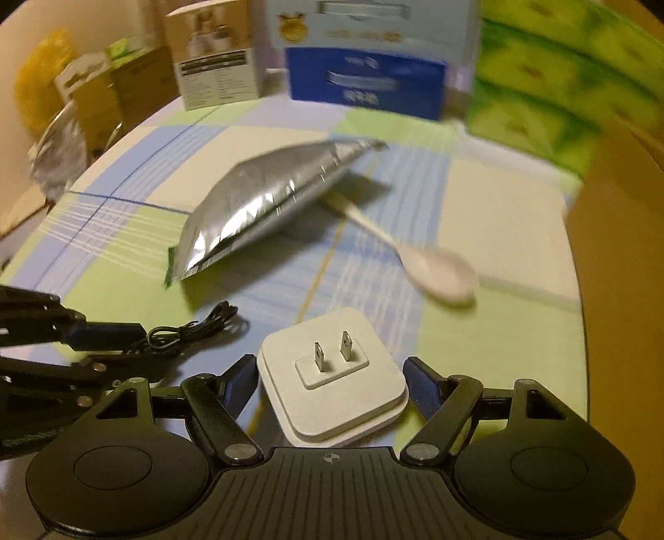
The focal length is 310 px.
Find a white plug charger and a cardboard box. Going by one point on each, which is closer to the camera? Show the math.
White plug charger: at (333, 383), depth ≈ 11.9 cm
Cardboard box: at (208, 36), depth ≈ 31.4 cm
Compare the depths: 11.9 < 31.4
Answer: white plug charger
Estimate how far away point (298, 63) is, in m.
0.352
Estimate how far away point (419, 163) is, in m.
0.294
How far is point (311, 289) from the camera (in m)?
0.206
